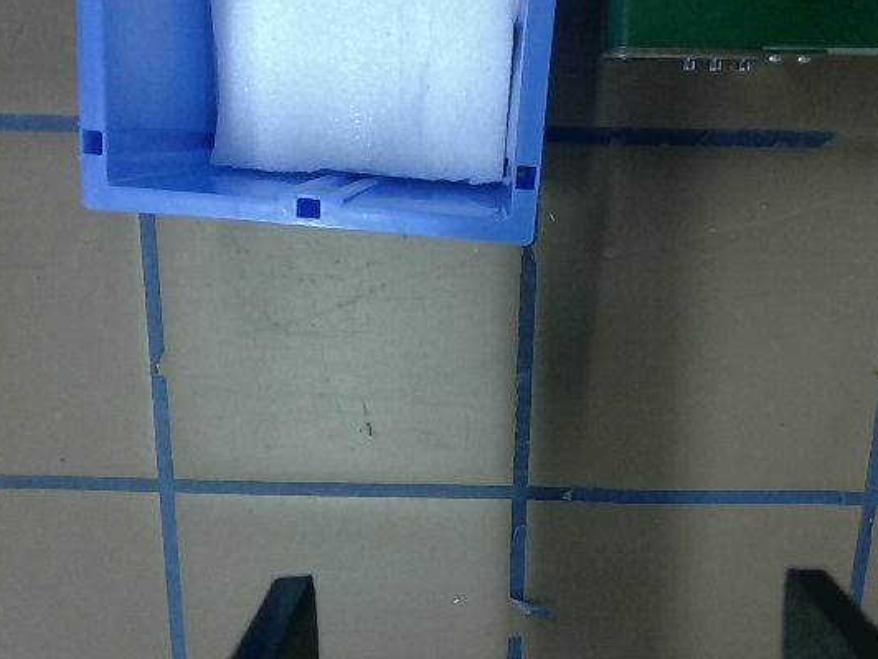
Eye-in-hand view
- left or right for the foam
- Left for the foam.
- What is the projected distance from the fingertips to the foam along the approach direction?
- 0.282 m ahead.
